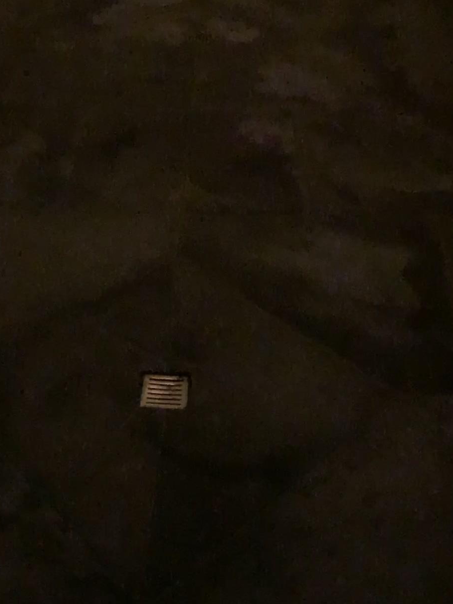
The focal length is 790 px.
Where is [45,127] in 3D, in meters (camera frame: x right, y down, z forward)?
(-0.88, -0.85, 3.75)

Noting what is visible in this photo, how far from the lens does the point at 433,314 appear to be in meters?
2.69

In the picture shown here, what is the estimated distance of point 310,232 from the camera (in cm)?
308

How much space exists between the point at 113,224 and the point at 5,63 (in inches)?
72.6

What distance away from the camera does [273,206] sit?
3.23 m

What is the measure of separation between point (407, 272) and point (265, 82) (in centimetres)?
176

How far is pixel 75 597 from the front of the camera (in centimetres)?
185

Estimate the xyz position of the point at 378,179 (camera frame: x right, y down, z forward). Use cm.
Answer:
(65, -52, 340)

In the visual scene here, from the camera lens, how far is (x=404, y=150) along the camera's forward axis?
362 centimetres

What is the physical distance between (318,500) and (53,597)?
2.30 ft

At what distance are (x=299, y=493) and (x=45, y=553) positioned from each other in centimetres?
66

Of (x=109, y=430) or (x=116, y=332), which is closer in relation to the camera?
(x=109, y=430)

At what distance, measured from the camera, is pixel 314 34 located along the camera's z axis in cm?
479

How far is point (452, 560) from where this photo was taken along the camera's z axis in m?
1.96

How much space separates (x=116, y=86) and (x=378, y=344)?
230cm

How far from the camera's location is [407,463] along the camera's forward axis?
2.19m

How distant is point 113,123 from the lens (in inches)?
149

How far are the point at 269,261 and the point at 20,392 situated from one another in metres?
1.05

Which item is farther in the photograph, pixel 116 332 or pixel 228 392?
pixel 116 332

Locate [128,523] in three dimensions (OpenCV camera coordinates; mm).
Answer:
(-249, 555, 2012)
